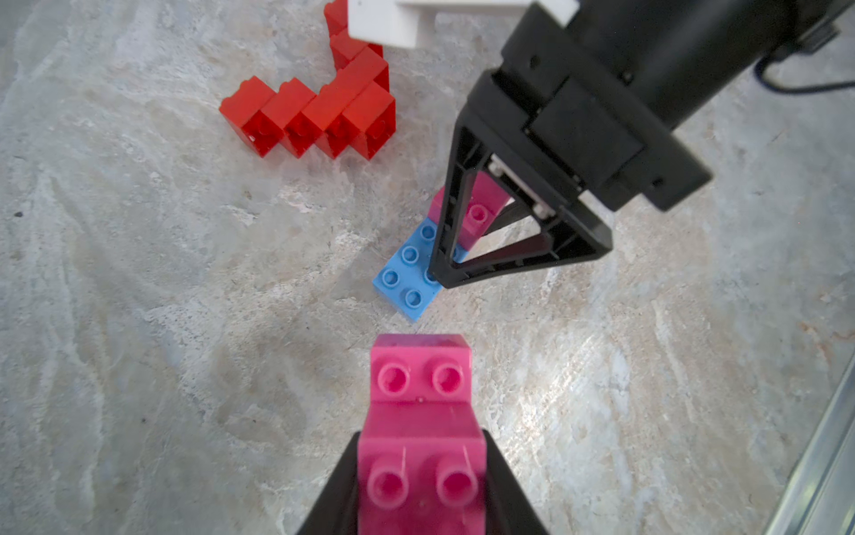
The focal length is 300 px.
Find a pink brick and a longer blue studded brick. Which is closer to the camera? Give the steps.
Pink brick: at (485, 208), depth ≈ 14.4 cm
Longer blue studded brick: at (405, 281), depth ≈ 16.5 cm
Comparison: 14.4 < 16.5
Answer: pink brick
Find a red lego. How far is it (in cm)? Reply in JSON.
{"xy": [242, 106], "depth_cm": 18.6}
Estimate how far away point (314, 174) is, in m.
0.21
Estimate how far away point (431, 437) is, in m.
0.07
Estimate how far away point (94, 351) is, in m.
0.18
